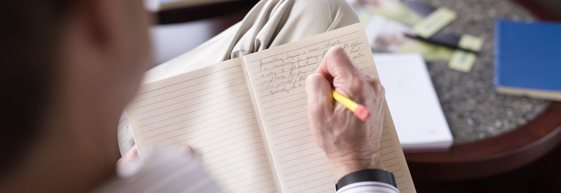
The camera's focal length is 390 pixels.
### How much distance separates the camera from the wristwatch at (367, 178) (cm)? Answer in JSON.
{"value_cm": 39.6}

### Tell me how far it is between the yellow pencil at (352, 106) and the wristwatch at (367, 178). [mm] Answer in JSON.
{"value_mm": 77}

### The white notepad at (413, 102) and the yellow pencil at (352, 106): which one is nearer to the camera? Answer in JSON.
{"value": "yellow pencil"}

